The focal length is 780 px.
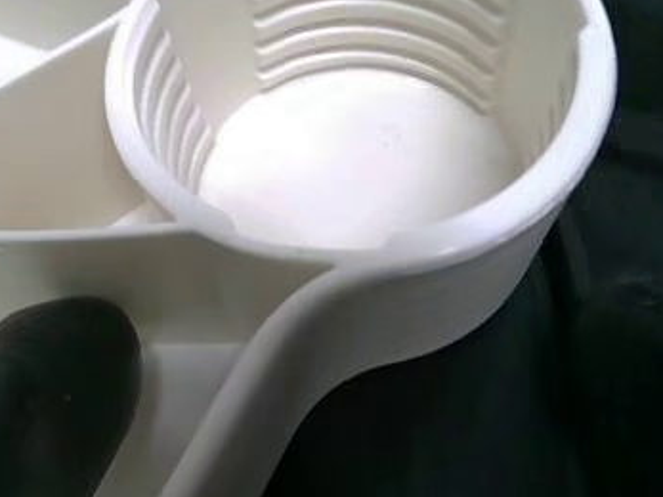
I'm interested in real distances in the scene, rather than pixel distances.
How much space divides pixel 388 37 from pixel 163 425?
70 mm

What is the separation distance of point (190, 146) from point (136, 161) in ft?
0.064

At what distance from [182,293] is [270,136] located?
0.141 feet

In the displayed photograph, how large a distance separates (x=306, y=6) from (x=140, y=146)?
0.120 ft

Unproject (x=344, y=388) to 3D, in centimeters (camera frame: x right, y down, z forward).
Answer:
(0.2, 2.0, 11.1)

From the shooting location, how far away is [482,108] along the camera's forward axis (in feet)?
0.405

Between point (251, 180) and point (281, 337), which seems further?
point (251, 180)

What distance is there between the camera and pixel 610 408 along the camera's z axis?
0.250 feet

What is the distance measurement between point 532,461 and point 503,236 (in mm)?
41

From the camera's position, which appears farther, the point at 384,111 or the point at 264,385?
the point at 384,111

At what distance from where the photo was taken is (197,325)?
0.312 feet

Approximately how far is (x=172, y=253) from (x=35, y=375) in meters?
0.023

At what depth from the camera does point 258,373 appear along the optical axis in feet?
0.284

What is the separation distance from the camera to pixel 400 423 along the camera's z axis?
109 millimetres

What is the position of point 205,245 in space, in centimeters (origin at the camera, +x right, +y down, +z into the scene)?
(-1.4, 0.0, 8.4)

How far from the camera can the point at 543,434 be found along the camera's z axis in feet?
0.355

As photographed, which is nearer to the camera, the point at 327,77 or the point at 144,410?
the point at 144,410

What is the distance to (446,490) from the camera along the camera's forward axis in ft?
0.343

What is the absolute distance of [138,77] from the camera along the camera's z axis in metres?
0.111

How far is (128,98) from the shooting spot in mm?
102

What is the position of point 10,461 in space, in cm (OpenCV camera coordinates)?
(-2.5, 1.7, 6.0)
